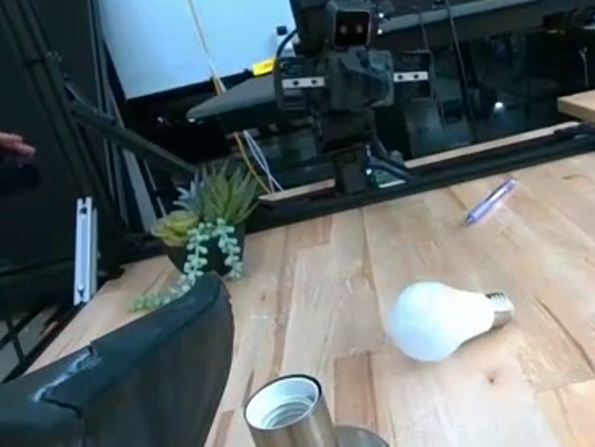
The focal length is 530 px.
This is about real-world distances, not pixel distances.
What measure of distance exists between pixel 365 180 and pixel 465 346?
1.346ft

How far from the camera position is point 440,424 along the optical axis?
0.331 meters

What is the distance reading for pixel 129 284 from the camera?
74.0 cm

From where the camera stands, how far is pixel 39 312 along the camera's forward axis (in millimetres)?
745

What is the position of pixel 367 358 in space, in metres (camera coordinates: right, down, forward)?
(0.057, 0.108, 0.423)

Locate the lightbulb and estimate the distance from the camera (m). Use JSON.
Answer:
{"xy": [440, 318], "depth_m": 0.372}

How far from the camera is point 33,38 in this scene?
0.718 metres

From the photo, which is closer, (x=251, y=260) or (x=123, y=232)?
(x=251, y=260)

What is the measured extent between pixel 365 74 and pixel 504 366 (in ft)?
1.054

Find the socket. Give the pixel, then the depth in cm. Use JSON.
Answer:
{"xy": [300, 428], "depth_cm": 23.9}

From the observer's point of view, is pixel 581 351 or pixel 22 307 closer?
pixel 581 351

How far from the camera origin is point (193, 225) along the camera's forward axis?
0.649m

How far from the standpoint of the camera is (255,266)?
0.672 m

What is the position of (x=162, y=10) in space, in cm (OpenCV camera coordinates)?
(-65.5, -104.7, 268.2)

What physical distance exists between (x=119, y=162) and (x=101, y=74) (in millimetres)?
1772

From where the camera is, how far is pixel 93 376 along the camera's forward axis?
0.071 meters

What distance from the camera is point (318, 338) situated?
1.548ft

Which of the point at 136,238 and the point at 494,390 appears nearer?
the point at 494,390

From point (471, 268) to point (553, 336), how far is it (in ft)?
0.459
